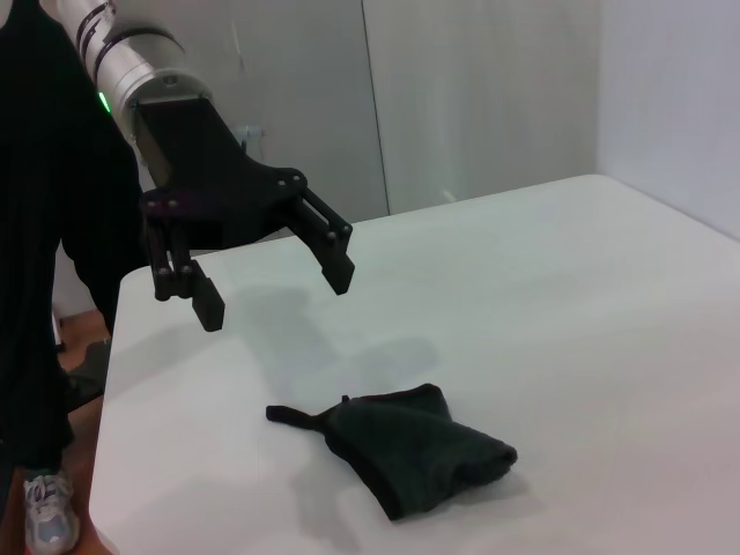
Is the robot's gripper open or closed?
The gripper is open, with its two fingers spread apart.

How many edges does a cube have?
A cube has twelve edges.

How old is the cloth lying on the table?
Can't tell from the photo.

What's the straight distance from the rag at (405,452) over to the point at (435,87)? Use a full sentence.
From the rag at (405,452) to the point at (435,87) it is 1.371 meters.

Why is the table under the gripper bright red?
The table isn't red; it's white.

